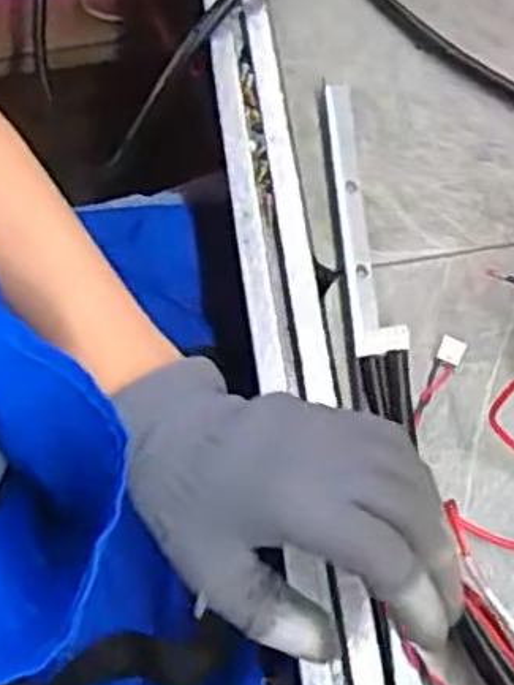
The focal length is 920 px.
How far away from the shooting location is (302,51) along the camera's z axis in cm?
55.7

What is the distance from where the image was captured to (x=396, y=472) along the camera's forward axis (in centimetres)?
37.7

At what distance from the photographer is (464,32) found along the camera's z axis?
559 millimetres

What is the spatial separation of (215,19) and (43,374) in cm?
33.4

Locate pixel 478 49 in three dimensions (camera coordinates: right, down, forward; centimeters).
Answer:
(14.0, -18.5, 55.5)

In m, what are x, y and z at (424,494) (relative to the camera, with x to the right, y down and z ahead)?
(0.068, 0.060, 0.377)

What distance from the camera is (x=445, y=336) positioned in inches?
19.72

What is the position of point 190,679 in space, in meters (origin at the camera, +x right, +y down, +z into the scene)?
(-0.033, 0.176, 0.522)

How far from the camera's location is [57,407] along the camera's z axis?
0.325 meters

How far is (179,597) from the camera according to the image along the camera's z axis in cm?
55.1

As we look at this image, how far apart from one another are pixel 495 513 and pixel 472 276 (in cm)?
13.1

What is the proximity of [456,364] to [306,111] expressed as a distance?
0.584 ft

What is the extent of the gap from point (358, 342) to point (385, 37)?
202 millimetres

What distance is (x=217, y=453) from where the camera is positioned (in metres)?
0.374

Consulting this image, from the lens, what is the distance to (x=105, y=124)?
1167 millimetres

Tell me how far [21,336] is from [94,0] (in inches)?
28.51

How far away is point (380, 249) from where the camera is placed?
52.2 centimetres
